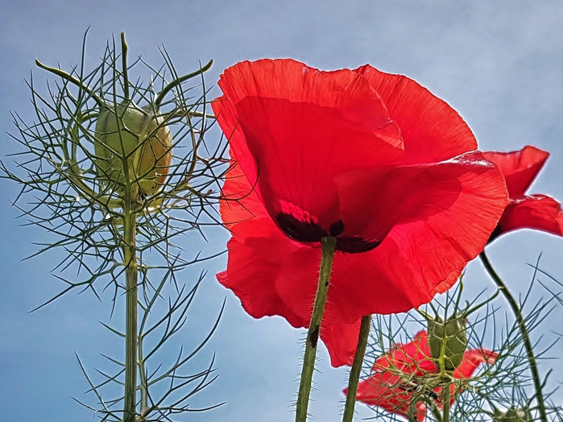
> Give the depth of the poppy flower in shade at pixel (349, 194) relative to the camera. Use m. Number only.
0.279
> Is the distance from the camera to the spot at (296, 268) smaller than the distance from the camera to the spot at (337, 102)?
Nope
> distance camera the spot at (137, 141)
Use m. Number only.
0.281
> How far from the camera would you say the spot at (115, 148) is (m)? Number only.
0.281
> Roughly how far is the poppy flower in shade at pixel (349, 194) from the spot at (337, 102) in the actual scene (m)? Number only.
0.021
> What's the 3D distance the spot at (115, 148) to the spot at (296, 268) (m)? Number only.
0.058
